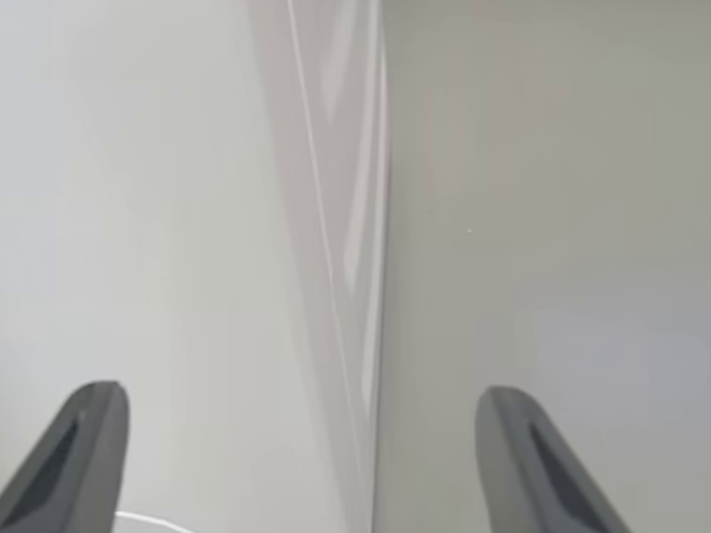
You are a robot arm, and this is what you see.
Question: which one closer to camera, the surface at (338, 406) or the surface at (94, 327)?
Answer: the surface at (94, 327)

Question: Need depth of the surface at (519, 153) from the camera. In millimeters, please.
Answer: roughly 689 mm

Question: what is distance between the surface at (338, 406) and the surface at (446, 261)
In millimeters, please.
Answer: roughly 299 mm

Question: Find the real distance, not the image one, between the surface at (250, 241) and the surface at (94, 327). In millimeters, please.
Answer: roughly 66 mm

Question: i need the depth for the surface at (17, 286)
In millimeters, please.
Answer: roughly 260 mm

Question: Estimate the distance from the camera to the surface at (293, 280). In millimeters, please.
Answer: roughly 254 mm

